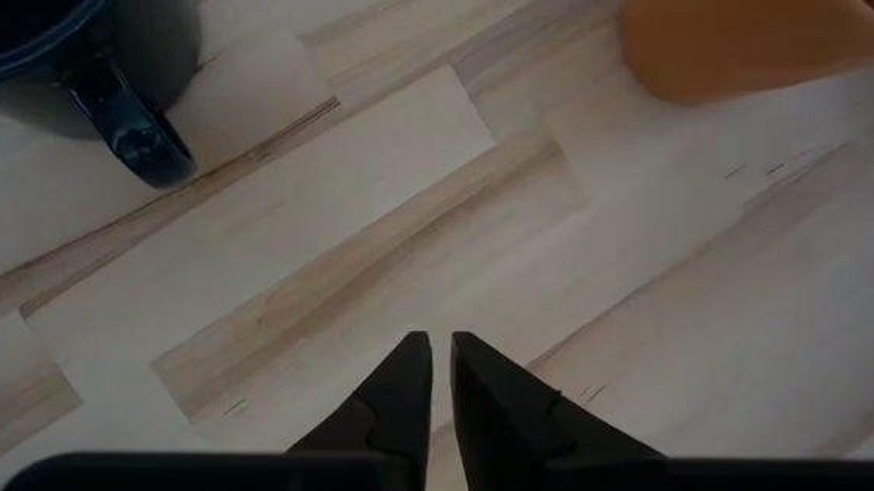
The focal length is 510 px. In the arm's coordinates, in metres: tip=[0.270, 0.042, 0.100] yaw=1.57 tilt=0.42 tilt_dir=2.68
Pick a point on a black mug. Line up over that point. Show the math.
Black mug: pixel (72, 58)
Going straight down, the gripper lands at: (369, 321)
Error right in the picture ≈ -0.087 m
Error up in the picture ≈ 0.074 m
Picture right, in the arm's axes = (cos(yaw), sin(yaw)) = (cos(1.57), sin(1.57)) = (0.001, 1.000)
Picture up, in the arm's axes = (-sin(yaw), cos(yaw)) = (-1.000, 0.001)
Move = error right × picture right + error up × picture up = -0.087 × (0.001, 1.000) + 0.074 × (-1.000, 0.001) = (-0.074, -0.087) m
Target = tip + move = (0.270, 0.042) + (-0.074, -0.087) = (0.196, -0.045) m
Distance to move = √((-0.074)² + (-0.087)²) = 0.114 m
Lined up already (within 0.02 m)? 0.114 ≥ 0.02, so no
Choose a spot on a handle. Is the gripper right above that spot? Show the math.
Handle: pixel (137, 132)
Going straight down, the gripper lands at: (369, 321)
Error right in the picture ≈ -0.077 m
Error up in the picture ≈ 0.061 m
Picture right, in the arm's axes = (cos(yaw), sin(yaw)) = (cos(1.57), sin(1.57)) = (0.001, 1.000)
Picture up, in the arm's axes = (-sin(yaw), cos(yaw)) = (-1.000, 0.001)
Move = error right × picture right + error up × picture up = -0.077 × (0.001, 1.000) + 0.061 × (-1.000, 0.001) = (-0.061, -0.077) m
Target = tip + move = (0.270, 0.042) + (-0.061, -0.077) = (0.209, -0.035) m
Distance to move = √((-0.061)² + (-0.077)²) = 0.098 m
Lined up (within 0.02 m)? 0.098 ≥ 0.02, so no
